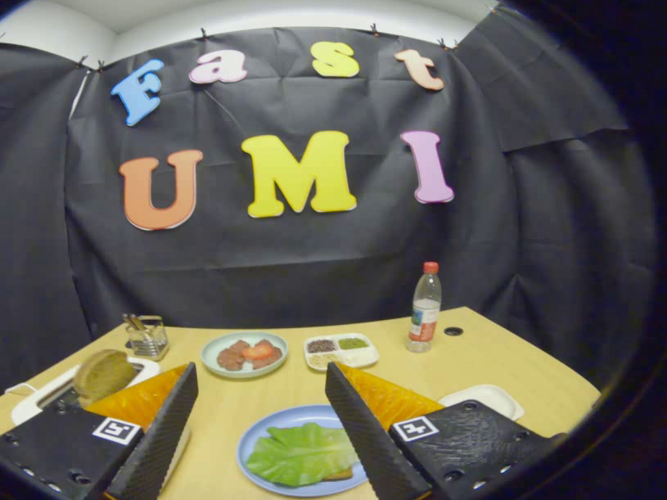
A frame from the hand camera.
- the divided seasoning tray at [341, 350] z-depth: 56.6 cm
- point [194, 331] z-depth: 66.0 cm
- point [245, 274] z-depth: 80.9 cm
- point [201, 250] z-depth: 77.4 cm
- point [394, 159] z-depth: 87.4 cm
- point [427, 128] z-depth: 86.9 cm
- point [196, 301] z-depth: 77.2 cm
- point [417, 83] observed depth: 83.8 cm
